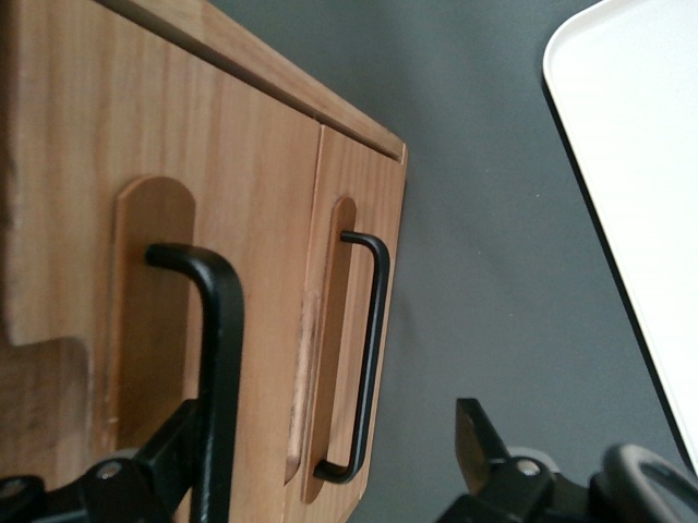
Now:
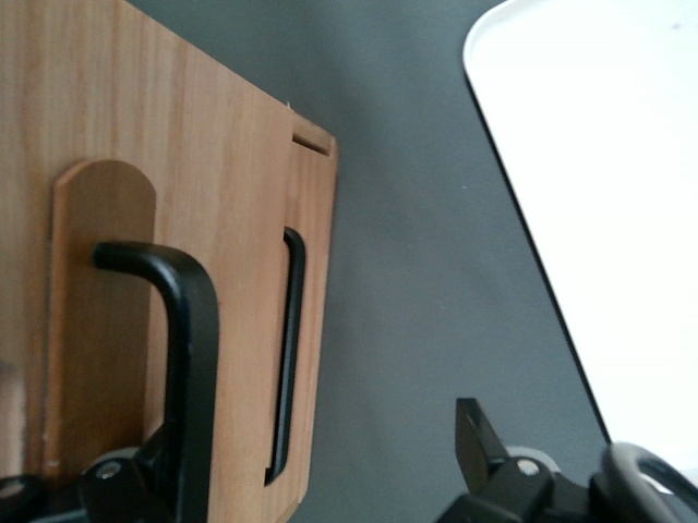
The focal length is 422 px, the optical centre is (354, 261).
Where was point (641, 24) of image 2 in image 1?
out of view
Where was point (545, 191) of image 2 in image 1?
[625, 201]
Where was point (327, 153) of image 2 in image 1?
[399, 159]
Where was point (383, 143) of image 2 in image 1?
[454, 150]
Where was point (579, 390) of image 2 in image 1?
[655, 405]
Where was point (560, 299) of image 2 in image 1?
[636, 311]
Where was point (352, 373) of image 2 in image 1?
[416, 375]
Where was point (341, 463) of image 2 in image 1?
[401, 463]
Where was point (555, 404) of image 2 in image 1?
[628, 418]
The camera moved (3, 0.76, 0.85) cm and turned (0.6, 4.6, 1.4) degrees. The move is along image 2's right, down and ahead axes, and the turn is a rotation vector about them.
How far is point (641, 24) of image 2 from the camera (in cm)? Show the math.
In image 1: out of view, so can't triangulate
Depth ≈ 29.7 cm
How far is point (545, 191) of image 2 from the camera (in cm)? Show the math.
In image 1: (625, 201)
Lens distortion: small
Without the rotation = (625, 201) rotated by (-0.6, -4.6, -1.4) degrees = (578, 202)
Parallax in x = 578 − 545 = 33 px
Pixels from centre = 578 − 354 = 224 px
Depth = (focal length × move right − pixels from centre × move ahead) / parallax = (422 × 3 − 224 × 0.85) / 33 = (1266 − 190.4) / 33 = 1075.6 / 33 = 32.6 cm
